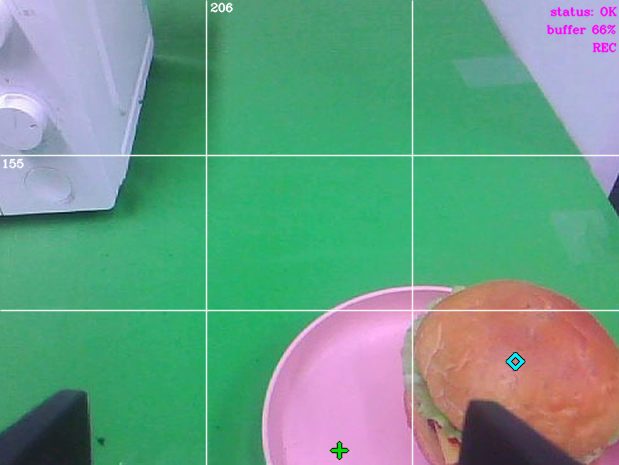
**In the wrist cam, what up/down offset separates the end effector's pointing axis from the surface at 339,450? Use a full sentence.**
According to the wrist camera, the surface at 339,450 sits relative to the claw's center line at 7 inches down.

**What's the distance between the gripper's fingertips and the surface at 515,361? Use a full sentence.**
The Euclidean distance from the gripper fingertips to the surface at 515,361 is 9 inches.

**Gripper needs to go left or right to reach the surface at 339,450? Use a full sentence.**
Aligning the TCP with the surface at 339,450 requires a shift to the right.

